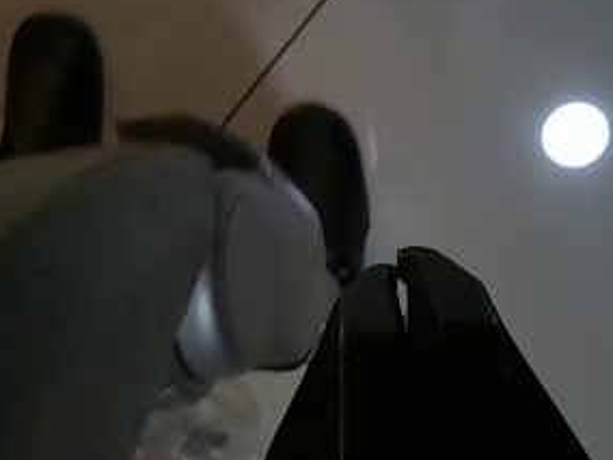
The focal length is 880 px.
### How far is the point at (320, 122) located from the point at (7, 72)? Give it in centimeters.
23.2 cm

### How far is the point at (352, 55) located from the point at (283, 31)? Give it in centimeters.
5.0 cm

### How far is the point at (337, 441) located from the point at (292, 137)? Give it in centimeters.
52.8 cm

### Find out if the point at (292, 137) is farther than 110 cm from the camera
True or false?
false

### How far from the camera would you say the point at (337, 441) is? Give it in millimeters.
76 mm

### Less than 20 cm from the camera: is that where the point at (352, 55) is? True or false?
false

